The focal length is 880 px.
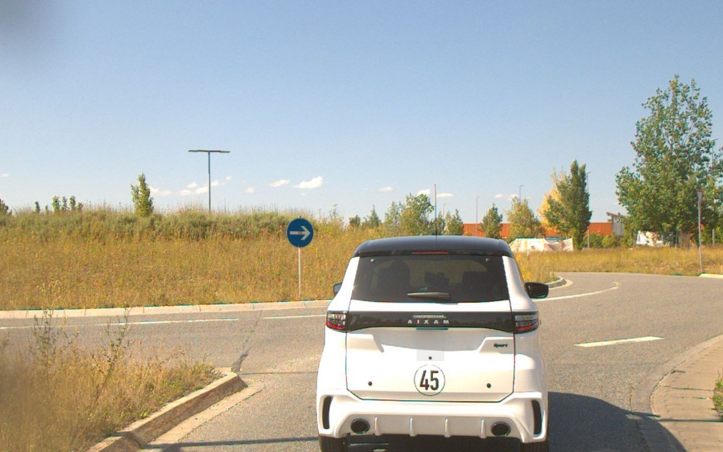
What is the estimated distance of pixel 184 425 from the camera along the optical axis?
22.1ft

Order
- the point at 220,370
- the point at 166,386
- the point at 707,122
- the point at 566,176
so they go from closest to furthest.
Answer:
1. the point at 166,386
2. the point at 220,370
3. the point at 707,122
4. the point at 566,176

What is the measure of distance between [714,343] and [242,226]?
15.1 m

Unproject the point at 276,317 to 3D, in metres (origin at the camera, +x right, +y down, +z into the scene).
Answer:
(-1.44, 1.47, 14.76)

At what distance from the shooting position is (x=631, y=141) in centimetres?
5788

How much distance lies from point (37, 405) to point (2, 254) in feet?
50.2

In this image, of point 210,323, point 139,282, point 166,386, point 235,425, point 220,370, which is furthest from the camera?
point 139,282

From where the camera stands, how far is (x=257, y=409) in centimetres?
741

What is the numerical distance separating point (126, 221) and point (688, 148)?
139 feet

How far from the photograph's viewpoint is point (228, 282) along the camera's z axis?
61.8 ft

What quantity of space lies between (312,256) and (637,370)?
12990 mm

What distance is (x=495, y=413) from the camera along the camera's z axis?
5.32 metres

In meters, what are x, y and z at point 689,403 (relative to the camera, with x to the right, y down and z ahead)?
(2.85, 1.47, 7.73)

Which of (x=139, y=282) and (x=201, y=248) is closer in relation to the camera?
(x=139, y=282)

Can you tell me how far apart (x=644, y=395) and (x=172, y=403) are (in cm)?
425

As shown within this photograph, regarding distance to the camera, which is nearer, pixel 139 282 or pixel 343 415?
pixel 343 415

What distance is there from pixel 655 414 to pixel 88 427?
452 centimetres

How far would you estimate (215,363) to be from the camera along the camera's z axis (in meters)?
9.92

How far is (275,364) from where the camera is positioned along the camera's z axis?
388 inches

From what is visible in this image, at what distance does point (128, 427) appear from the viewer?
20.7 feet

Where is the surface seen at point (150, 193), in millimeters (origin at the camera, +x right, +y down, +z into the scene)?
(-6366, -946, 26331)

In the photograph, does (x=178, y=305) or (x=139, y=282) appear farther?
(x=139, y=282)

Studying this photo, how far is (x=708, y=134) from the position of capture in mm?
54453
